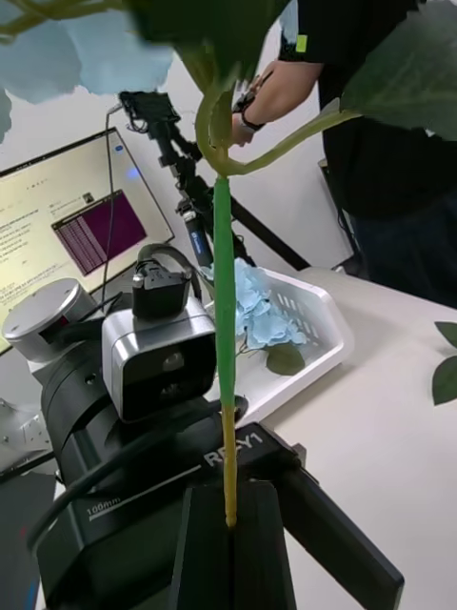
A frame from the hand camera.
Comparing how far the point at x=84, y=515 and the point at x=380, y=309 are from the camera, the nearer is the point at x=84, y=515.
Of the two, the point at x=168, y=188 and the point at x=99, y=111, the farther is the point at x=168, y=188.
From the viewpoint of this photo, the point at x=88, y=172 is 1.76 metres away.
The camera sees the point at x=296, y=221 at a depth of 2.35 metres.
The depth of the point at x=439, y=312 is 0.58 metres.
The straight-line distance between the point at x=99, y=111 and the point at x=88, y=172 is 0.33 metres.
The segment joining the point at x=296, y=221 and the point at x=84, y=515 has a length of 2.35 metres.
